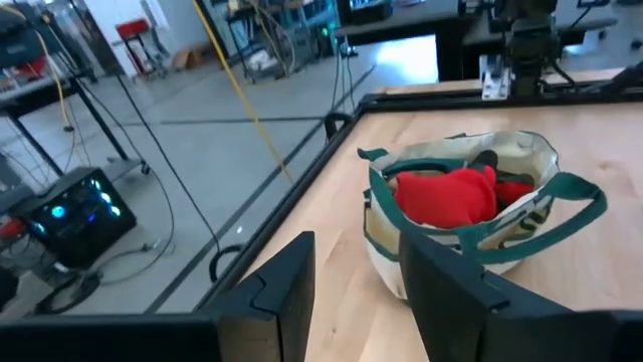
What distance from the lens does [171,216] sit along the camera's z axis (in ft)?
7.599

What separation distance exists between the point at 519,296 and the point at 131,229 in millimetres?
2664

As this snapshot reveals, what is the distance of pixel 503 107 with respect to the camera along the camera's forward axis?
2.315 ft

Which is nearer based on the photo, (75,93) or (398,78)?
(75,93)

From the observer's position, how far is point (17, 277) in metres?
1.753

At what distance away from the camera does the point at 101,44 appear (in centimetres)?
553.1

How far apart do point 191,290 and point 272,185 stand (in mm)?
915

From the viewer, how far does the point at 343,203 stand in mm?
568

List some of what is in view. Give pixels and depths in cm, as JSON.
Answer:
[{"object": "red glove", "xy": [448, 193], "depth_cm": 28.8}]

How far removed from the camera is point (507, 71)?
0.778 metres

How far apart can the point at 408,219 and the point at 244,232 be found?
179.9cm

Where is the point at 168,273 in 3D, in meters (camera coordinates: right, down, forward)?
(-0.881, 0.502, 1.828)

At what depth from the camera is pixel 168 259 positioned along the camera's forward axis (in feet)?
6.300

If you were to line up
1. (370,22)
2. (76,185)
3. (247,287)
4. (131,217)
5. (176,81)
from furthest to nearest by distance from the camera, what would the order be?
(176,81) > (131,217) > (76,185) > (370,22) > (247,287)

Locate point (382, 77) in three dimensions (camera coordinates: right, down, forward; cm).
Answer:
(62.4, -114.0, 348.9)

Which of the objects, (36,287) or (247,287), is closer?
(247,287)

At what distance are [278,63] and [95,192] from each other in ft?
10.976

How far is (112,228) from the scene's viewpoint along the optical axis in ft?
7.185
